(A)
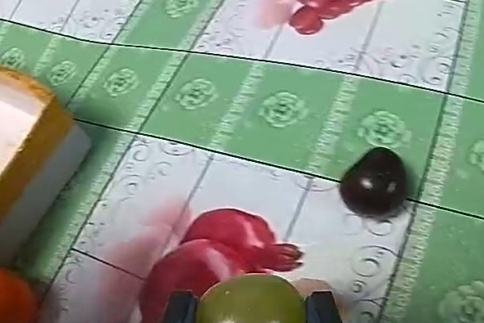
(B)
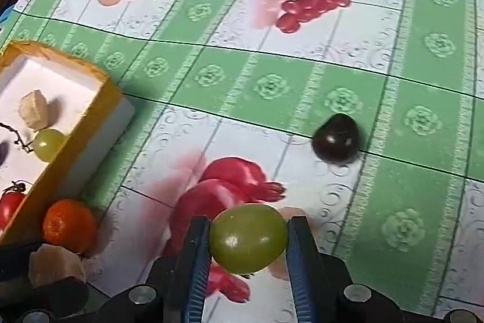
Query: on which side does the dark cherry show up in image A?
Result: right
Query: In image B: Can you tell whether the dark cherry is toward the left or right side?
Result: right
